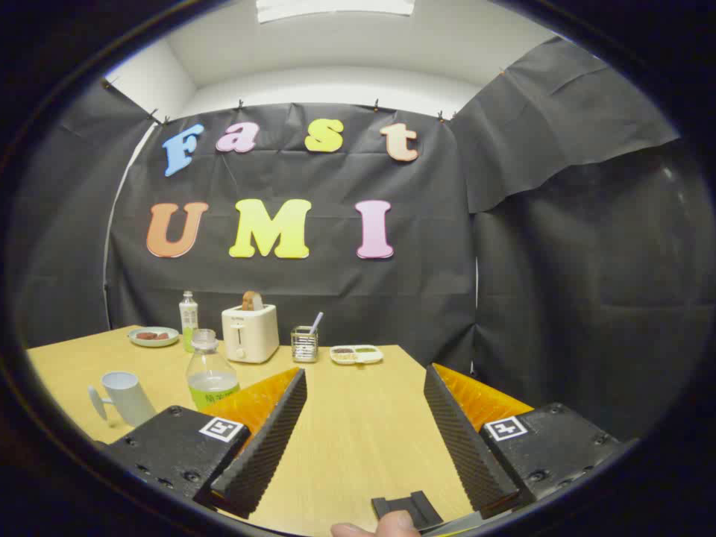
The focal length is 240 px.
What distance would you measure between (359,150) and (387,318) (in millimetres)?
892

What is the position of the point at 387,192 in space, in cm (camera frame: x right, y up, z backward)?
(12.8, 38.7, -101.8)

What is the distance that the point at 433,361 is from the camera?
0.901 m

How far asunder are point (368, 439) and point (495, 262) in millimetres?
820

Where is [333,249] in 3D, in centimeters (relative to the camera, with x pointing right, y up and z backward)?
(-9.7, 8.7, -95.7)

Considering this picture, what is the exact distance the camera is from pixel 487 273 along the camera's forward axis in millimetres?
868

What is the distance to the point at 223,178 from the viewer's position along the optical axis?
0.914 m

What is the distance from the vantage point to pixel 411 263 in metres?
0.971

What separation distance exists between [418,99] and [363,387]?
167.3cm

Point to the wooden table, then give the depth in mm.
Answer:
[362,418], 335 mm

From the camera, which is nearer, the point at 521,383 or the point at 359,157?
the point at 521,383

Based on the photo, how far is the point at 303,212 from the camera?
37.90 inches

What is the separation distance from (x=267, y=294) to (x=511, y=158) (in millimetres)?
1112

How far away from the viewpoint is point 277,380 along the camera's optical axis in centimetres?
11.9

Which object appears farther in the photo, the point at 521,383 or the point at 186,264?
the point at 186,264

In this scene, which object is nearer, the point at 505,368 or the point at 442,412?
the point at 442,412

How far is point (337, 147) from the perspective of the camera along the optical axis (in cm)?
100.6

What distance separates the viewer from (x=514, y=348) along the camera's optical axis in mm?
671

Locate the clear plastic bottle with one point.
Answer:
(210, 371)
